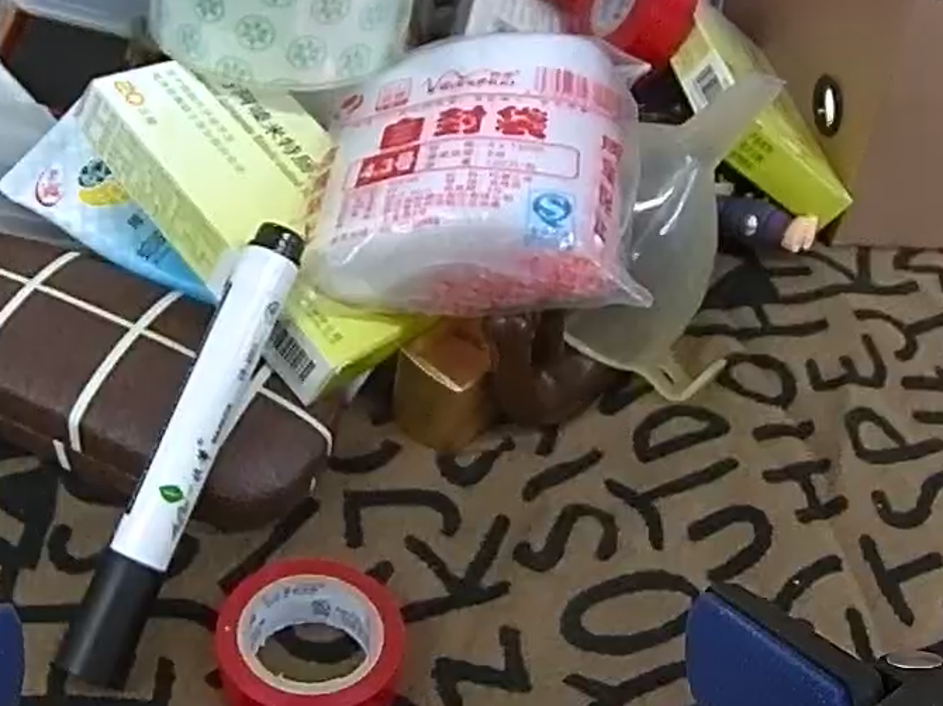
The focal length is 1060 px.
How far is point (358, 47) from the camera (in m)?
0.329
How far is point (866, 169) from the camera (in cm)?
37.4
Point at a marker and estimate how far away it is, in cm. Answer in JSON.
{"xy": [197, 419], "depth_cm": 26.8}
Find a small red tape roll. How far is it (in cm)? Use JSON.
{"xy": [311, 647], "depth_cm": 27.3}
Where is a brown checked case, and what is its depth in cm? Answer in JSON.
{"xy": [93, 362], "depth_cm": 29.8}
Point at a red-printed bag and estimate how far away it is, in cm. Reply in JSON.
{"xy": [477, 175], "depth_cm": 28.2}
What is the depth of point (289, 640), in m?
0.275
